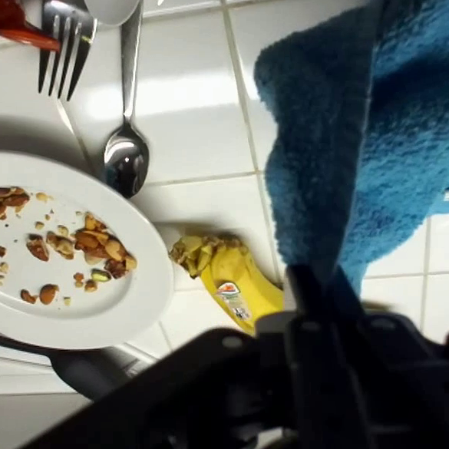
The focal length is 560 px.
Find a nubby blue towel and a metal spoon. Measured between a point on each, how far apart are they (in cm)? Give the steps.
Nubby blue towel: at (424, 93), depth: about 17.0 cm
Metal spoon: at (127, 150), depth: about 36.1 cm
Gap across the image: about 11.9 cm
Depth gap = 36.1 - 17.0 = 19.1 cm
Total distance = sqrt(gap across the image^2 + depth gap^2) = sqrt(11.9^2 + 19.1^2) = 22.5 cm
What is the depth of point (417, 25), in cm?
16.6
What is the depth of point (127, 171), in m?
0.37
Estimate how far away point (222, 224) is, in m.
0.41
